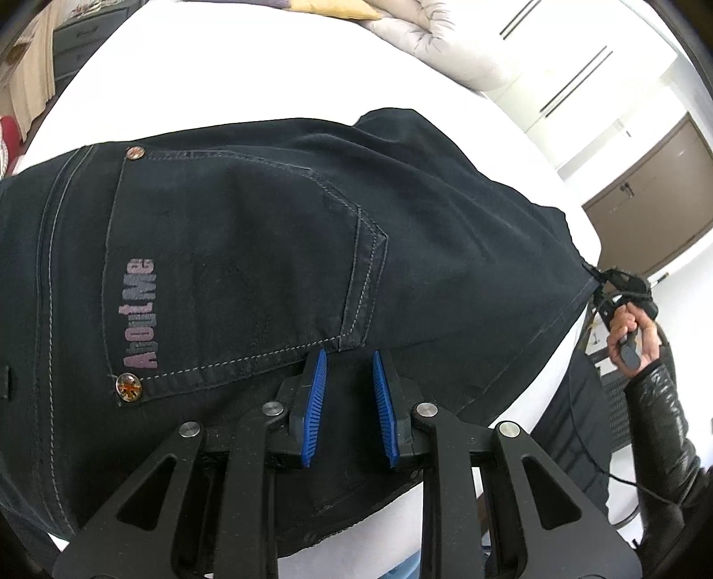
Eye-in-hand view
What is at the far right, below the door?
It's a person's hand holding a black gripper.

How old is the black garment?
Can't tell from the photo.

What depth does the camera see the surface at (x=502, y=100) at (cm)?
165.7

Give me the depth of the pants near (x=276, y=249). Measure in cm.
13.6

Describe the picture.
A gripper with blue pads reaches toward a black garment with a stitched pocket on a white surface, while a hand at the right holds another black gripper at the garment's far end.

